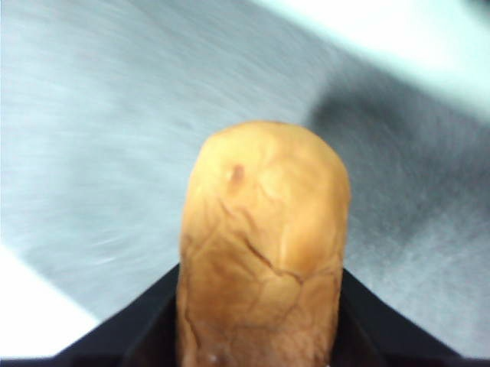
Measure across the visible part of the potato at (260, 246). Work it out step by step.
Real size ≈ 4.2 cm
Opposite edges: (181, 240), (343, 253)
Apparent size = √((343 - 181)² + (253 - 240)²) = 163 px
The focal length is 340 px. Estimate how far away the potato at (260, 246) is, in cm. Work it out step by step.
Depth = focal length · real size / apparent size = 340 · 4.2 / 163 = 8.8 cm
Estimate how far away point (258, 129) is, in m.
0.10
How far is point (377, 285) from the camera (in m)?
0.17
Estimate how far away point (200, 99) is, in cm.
18.2
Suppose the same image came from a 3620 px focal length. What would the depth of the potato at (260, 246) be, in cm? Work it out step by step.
Depth = focal length · real size / apparent size = 3620 · 4.2 / 163 = 93.3 cm
